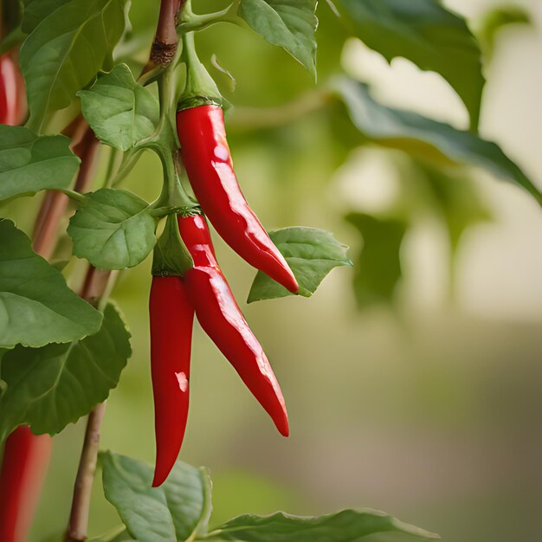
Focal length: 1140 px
Based on the photo, the length of the hanging pepper cluster at pixel (201, 269) is estimated at 5.0 in.
The curved red chili pepper at pixel (229, 320) has a width of 0.4 in.
The width of the hanging pepper cluster at pixel (201, 269) is 1.6 in.
The camera is separated from the hanging pepper cluster at pixel (201, 269) by 12.9 in.
From one end to the other, the green calyx at pixel (196, 80) is roughly 0.8 in.
The longest measurement of the curved red chili pepper at pixel (229, 320) is around 2.7 in.
